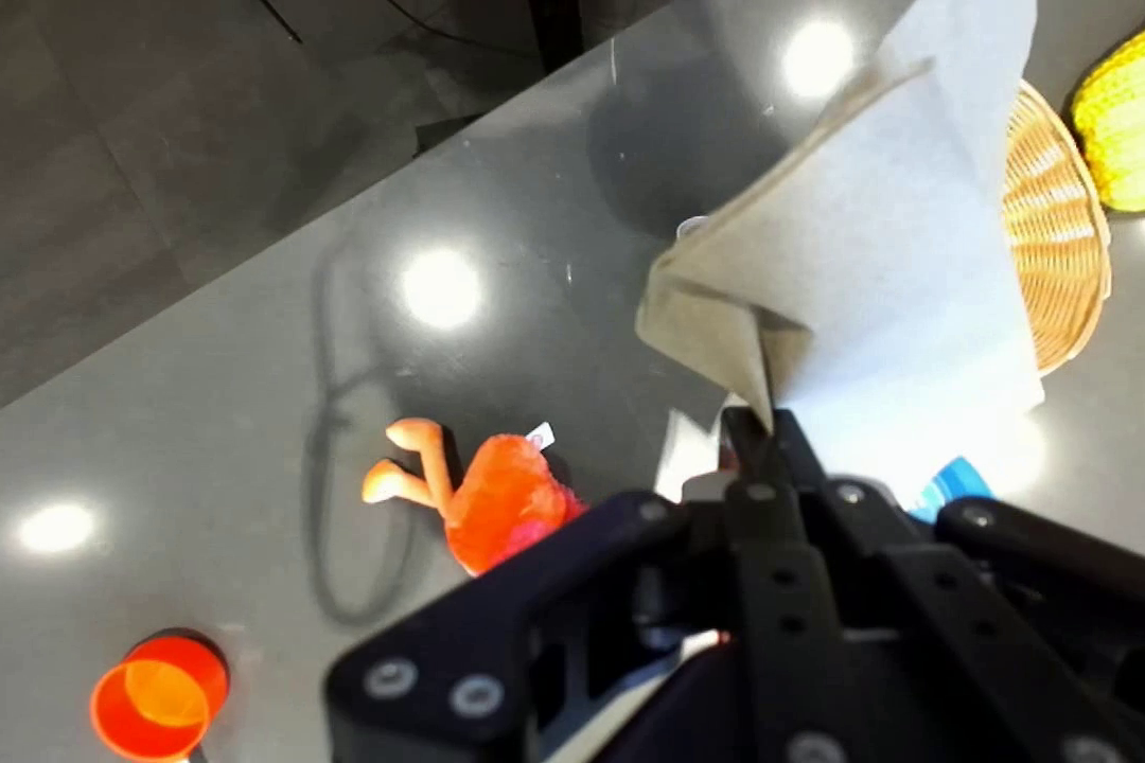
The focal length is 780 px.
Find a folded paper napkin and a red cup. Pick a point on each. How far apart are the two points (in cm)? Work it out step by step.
Folded paper napkin: at (867, 265), depth: about 14.8 cm
Red cup: at (162, 693), depth: about 52.8 cm
Gap across the image: about 43.0 cm
Depth gap = 52.8 - 14.8 = 38.0 cm
Straight-line distance = sqrt(gap across the image^2 + depth gap^2) = sqrt(43.0^2 + 38.0^2) = 57.4 cm
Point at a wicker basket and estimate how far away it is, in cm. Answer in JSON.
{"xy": [1052, 233], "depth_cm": 53.9}
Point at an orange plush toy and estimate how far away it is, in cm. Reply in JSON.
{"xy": [504, 507], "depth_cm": 48.0}
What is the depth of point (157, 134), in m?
1.531
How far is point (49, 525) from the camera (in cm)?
55.9
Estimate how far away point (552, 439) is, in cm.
55.5
